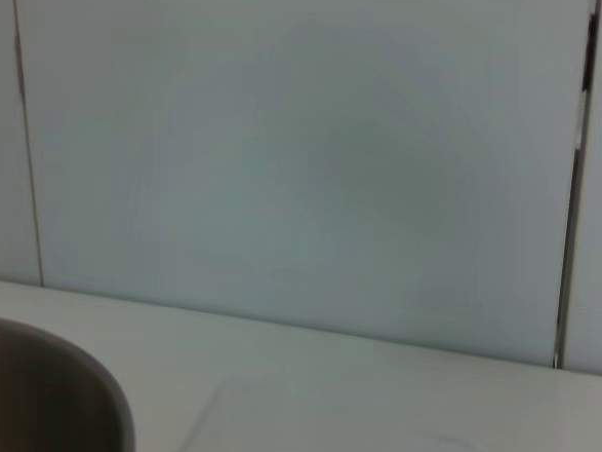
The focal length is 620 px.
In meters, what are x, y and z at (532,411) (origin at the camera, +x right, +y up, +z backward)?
(0.126, -0.101, -0.338)

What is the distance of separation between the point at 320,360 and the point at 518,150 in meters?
0.177

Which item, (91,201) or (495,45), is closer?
(495,45)

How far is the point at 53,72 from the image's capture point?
0.475 meters

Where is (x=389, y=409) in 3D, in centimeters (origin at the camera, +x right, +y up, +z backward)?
(4.8, -10.0, -33.9)

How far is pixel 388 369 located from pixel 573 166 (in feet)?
0.532

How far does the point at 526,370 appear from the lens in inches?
15.17

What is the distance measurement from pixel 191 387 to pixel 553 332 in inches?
8.71

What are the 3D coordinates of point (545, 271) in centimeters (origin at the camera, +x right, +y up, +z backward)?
(14.8, -2.8, -37.5)

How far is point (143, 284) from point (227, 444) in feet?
0.706

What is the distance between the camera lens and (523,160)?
1.193ft

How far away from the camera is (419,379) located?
1.223ft

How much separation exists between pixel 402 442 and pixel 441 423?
0.029 metres

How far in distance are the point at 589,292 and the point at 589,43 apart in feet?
0.467

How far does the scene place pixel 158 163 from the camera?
46.0 centimetres

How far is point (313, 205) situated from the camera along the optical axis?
0.421 m

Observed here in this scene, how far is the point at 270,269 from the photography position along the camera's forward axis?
1.465 ft

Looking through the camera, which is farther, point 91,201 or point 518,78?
point 91,201

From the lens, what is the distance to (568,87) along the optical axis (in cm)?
34.6

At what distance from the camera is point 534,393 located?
0.356 m
